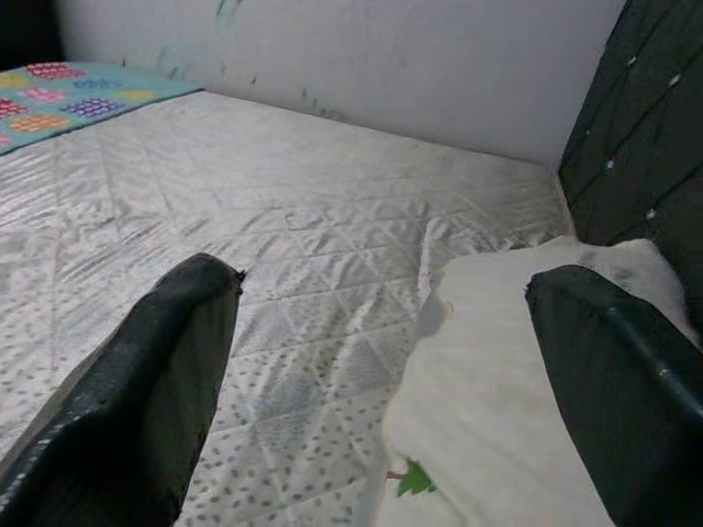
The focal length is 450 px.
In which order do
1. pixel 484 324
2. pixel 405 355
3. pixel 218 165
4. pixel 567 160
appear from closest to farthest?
pixel 484 324, pixel 405 355, pixel 218 165, pixel 567 160

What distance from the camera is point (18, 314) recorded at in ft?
1.869

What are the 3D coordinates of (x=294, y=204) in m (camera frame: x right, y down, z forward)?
(-0.113, -0.111, 0.912)

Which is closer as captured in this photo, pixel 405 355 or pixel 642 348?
pixel 642 348

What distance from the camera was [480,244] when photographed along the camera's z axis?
2.885 ft

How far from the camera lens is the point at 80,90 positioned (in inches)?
52.33

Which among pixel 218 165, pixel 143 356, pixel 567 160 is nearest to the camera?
pixel 143 356

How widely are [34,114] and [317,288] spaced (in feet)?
3.170

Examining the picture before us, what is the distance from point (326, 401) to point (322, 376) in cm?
3.8

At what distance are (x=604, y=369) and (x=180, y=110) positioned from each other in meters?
1.423

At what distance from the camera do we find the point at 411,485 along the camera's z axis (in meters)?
0.334

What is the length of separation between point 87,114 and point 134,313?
4.438 feet

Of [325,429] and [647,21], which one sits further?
[647,21]

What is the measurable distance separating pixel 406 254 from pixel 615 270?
36.4cm

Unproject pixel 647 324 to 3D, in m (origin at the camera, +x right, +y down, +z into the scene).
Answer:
(0.047, 0.010, 0.072)

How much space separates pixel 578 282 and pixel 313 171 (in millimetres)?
1004

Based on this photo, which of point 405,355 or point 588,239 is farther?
point 588,239

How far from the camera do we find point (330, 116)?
1438 mm

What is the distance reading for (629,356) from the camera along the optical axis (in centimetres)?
6.9

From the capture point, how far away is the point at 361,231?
0.859 meters

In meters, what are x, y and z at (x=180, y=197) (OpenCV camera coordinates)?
(-0.332, -0.123, 0.878)

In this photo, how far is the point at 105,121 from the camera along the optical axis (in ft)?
3.851

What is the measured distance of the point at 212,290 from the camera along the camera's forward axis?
0.083m
